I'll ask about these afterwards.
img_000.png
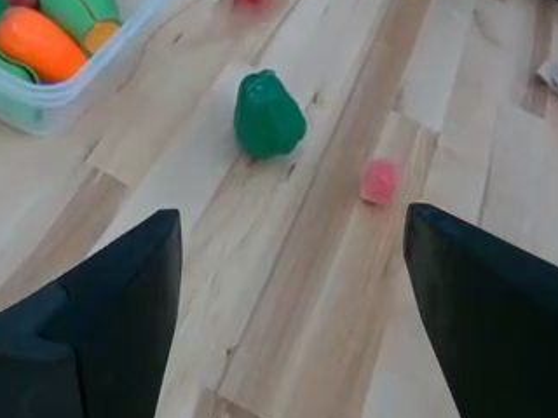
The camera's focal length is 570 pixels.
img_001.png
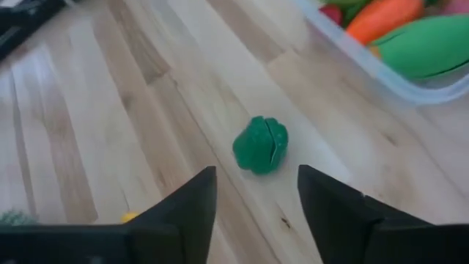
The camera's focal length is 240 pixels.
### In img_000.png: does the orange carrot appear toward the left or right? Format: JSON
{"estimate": "left"}

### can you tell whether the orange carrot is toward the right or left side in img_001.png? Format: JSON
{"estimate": "right"}

